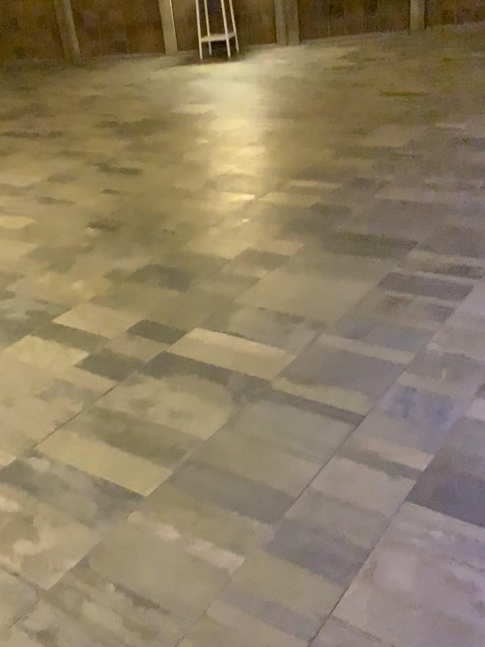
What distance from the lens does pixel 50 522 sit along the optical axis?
2.41 metres

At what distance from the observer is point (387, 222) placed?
4.44m

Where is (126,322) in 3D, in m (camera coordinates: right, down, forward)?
(-0.58, 0.00, 3.65)

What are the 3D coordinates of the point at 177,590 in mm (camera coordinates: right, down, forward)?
(-187, 772, 2115)

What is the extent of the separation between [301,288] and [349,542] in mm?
1784

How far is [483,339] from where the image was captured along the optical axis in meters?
3.15

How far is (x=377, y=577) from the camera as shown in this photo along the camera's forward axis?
209 cm

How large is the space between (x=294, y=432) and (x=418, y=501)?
0.55m

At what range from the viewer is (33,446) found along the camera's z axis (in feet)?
9.18

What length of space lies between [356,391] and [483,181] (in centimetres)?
255

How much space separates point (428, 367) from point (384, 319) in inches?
17.9

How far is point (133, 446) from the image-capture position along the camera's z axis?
108 inches

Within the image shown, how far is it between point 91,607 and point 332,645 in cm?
69

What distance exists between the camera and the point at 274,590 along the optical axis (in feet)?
6.85

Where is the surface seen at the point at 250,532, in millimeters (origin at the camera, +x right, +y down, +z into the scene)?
(23, 654, 2298)

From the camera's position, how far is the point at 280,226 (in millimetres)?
4579

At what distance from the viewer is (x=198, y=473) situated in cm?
257
